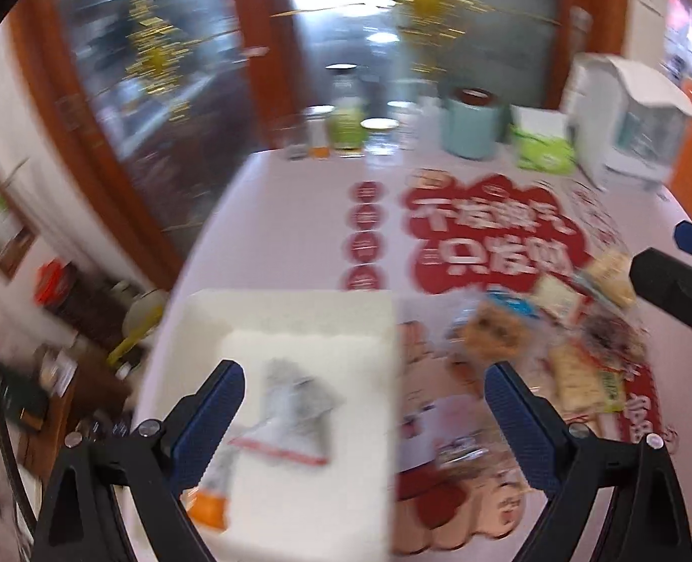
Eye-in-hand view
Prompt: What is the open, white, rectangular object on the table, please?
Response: A white plastic bin.

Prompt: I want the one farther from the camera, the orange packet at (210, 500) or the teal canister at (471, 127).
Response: The teal canister

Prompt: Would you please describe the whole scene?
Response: Two dark gripper jaws reach over a table whose pale cover has red printed Chinese characters and cartoon artwork. A white open bin holding a few packets is on the left, and a group of small packaged items lies on the right. Jars, bottles and other containers line the back of the table, in front of wood-framed glass decorated with gold tinsel.

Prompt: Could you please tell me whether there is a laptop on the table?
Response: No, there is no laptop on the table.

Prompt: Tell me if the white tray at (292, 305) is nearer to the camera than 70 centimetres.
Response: Yes

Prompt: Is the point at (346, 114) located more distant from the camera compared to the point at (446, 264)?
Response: Yes

